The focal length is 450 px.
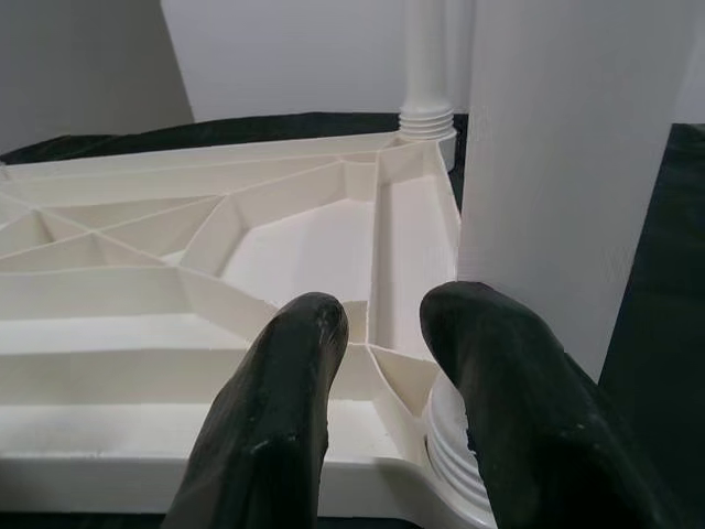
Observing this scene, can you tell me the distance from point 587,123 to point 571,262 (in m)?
0.03

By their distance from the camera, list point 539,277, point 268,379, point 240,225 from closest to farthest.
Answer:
point 268,379 → point 539,277 → point 240,225

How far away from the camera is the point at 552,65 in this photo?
7.7 cm

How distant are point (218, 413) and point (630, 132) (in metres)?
0.08

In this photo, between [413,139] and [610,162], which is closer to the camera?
[610,162]

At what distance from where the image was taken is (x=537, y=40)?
0.250 feet

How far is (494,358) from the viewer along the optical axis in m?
0.07

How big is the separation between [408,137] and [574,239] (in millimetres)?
316

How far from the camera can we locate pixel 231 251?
0.991 ft

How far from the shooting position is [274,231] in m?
0.32

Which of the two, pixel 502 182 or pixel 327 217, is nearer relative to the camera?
pixel 502 182

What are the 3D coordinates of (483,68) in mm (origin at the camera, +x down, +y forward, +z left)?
(-35, 83, -24)

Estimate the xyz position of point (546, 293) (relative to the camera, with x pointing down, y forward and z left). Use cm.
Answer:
(0.7, 9.0, -3.9)

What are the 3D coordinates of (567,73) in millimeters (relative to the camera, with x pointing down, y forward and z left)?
(-32, 76, -37)

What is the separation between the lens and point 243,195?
1.066 feet

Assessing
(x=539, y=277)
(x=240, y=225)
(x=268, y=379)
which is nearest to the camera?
(x=268, y=379)

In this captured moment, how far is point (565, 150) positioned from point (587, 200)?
0.033ft

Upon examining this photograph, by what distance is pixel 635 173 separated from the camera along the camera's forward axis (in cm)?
8.1

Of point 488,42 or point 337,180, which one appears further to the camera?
point 337,180

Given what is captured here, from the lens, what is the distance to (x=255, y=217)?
0.33m

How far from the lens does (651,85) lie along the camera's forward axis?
74 millimetres
